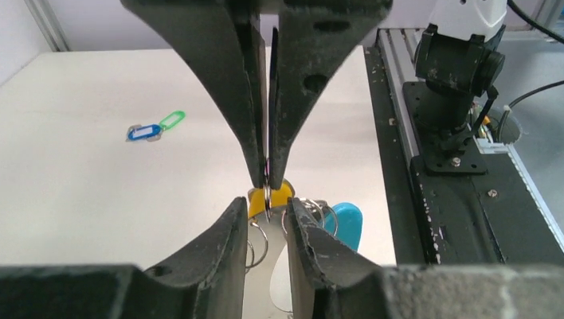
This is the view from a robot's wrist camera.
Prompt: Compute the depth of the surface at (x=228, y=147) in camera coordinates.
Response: Roughly 48.3 cm.

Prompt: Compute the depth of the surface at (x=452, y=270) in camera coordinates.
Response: Roughly 3.4 cm.

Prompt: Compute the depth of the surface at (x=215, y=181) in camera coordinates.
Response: Roughly 43.7 cm.

